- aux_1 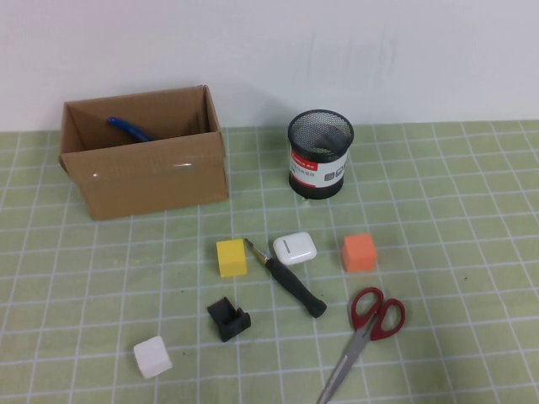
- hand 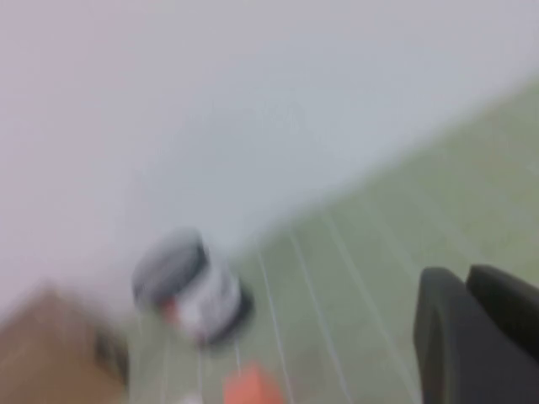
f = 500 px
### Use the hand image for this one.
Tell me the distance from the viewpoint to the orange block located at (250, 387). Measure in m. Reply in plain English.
Maybe 0.404 m.

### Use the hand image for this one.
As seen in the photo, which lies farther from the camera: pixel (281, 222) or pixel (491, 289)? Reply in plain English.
Looks like pixel (281, 222).

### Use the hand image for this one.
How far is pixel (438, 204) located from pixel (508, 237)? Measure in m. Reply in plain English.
Somewhere around 0.073 m.

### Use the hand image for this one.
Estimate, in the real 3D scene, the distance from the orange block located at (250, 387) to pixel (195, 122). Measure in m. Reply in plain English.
I get 0.304 m.

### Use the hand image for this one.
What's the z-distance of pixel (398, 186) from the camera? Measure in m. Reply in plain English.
I'd estimate 0.506 m.

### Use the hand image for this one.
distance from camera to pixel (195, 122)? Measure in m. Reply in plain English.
Depth: 0.578 m.

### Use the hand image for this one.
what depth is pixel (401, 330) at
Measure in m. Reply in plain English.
I'd estimate 0.392 m.

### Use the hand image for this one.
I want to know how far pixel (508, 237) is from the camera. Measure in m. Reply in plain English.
0.402 m or so.

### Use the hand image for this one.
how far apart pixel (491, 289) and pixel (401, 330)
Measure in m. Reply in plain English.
I'd say 0.307 m.

